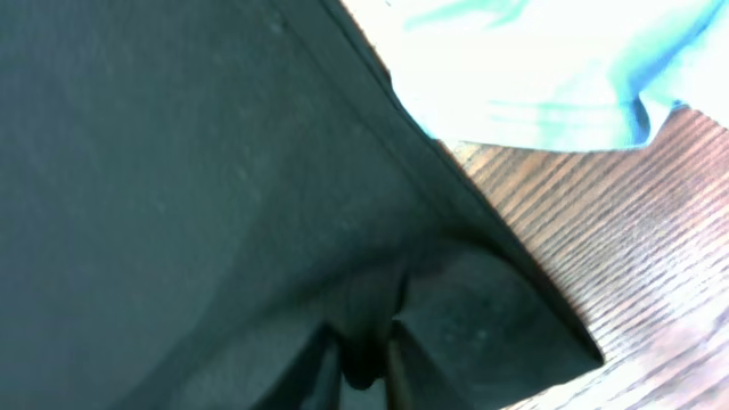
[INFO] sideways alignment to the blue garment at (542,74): Right 6.4 centimetres.
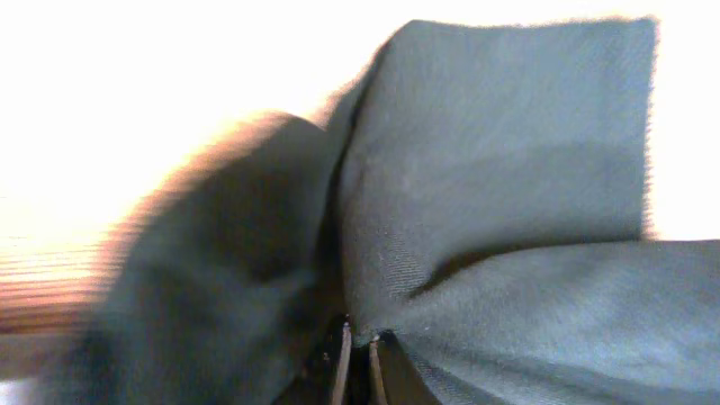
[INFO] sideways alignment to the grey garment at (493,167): Right 4.9 centimetres.
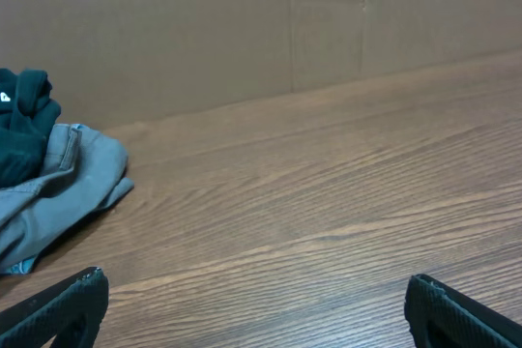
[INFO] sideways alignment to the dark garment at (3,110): Left 26.5 centimetres.
